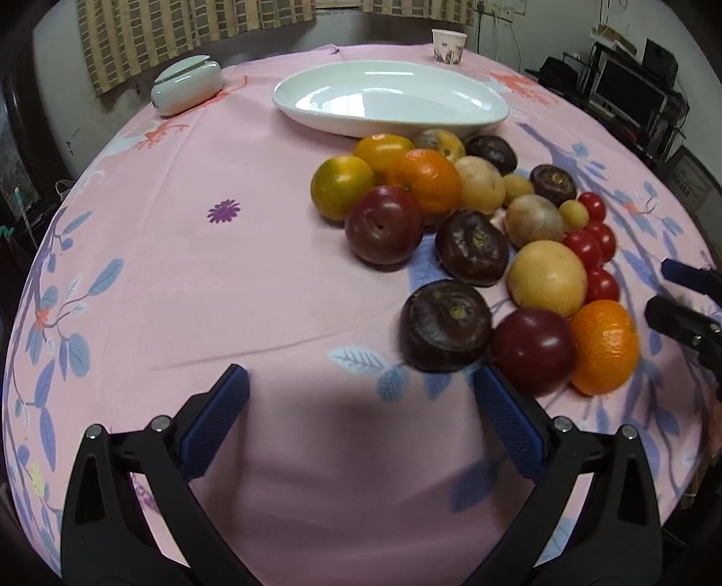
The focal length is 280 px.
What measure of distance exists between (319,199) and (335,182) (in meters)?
0.014

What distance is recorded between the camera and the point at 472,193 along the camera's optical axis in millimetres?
152

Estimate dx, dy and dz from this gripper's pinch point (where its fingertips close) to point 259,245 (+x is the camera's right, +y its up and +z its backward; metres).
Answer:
(-0.059, 0.059, -0.024)

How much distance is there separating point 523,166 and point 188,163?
32.0cm

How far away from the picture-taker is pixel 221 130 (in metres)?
0.248

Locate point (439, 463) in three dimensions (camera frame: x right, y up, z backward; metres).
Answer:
(0.031, -0.071, -0.091)

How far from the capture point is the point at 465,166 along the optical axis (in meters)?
0.153

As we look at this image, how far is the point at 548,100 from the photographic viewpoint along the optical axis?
325 millimetres

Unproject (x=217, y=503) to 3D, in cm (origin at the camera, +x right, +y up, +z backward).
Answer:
(-6.1, -9.3, -7.8)

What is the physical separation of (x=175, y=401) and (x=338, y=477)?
8.3 centimetres

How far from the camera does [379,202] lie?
125 millimetres

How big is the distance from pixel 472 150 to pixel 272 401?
21.9 cm

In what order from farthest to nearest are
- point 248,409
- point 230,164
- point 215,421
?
point 230,164, point 248,409, point 215,421

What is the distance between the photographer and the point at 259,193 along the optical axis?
7.17 inches

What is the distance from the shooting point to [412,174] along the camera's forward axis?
139mm

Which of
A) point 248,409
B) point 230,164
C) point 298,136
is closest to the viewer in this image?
point 248,409

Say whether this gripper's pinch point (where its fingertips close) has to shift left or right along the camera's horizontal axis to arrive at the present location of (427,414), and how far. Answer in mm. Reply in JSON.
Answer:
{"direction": "right", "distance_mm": 28}

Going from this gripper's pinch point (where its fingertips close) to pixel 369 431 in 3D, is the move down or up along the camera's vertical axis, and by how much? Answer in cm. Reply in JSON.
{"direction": "down", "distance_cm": 2.3}

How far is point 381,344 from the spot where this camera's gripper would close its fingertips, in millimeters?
16

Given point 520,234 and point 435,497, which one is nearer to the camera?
point 435,497

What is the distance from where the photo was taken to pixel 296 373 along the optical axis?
113 mm

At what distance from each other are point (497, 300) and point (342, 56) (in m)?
0.566

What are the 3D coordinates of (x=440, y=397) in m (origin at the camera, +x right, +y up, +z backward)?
(0.033, -0.047, -0.107)

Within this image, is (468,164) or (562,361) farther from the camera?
(468,164)

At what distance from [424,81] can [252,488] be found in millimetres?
449

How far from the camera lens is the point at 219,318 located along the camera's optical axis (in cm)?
12.8

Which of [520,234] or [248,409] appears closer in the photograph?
[248,409]
